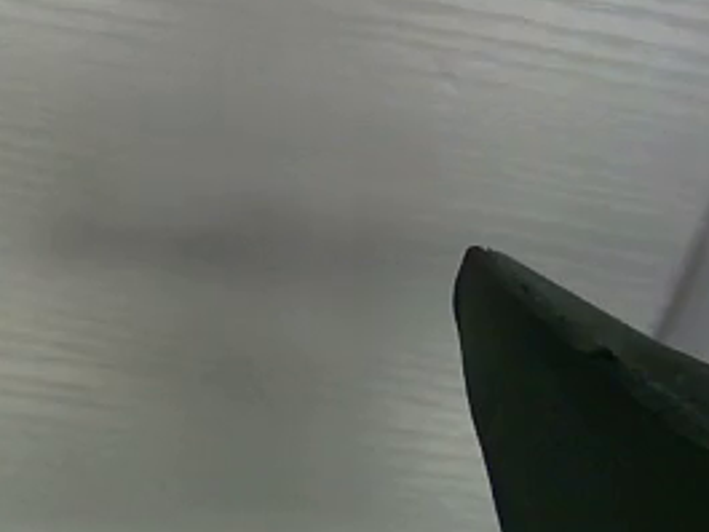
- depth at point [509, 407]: 13.3 centimeters
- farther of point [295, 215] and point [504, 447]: point [295, 215]
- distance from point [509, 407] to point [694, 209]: 10.7 centimeters
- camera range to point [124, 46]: 20.7 centimeters
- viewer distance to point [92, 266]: 21.6 centimeters
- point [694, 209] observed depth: 22.4 centimeters
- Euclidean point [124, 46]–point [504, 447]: 11.6 centimeters
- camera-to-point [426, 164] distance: 21.8 centimeters
